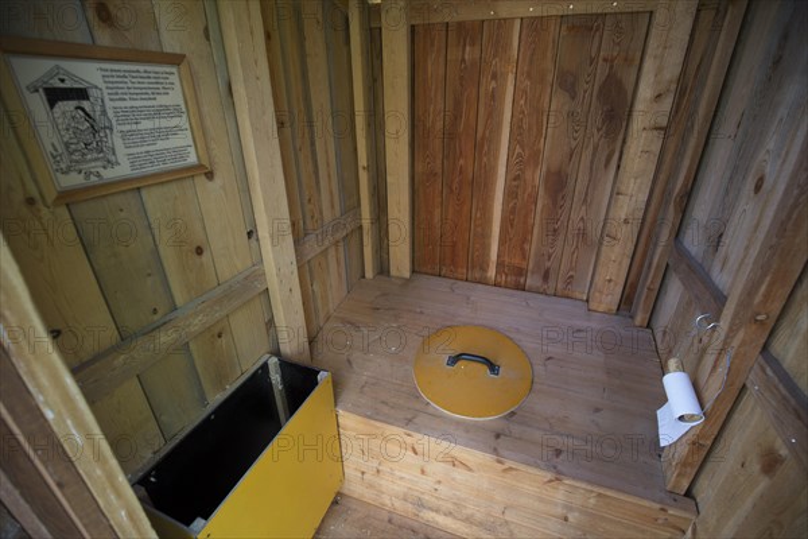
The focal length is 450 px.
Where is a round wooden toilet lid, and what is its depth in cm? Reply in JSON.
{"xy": [473, 372], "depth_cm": 140.9}
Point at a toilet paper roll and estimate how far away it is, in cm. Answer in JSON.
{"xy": [678, 408], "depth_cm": 97.3}
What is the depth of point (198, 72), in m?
0.992
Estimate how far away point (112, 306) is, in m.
0.908
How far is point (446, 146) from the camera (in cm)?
172.3
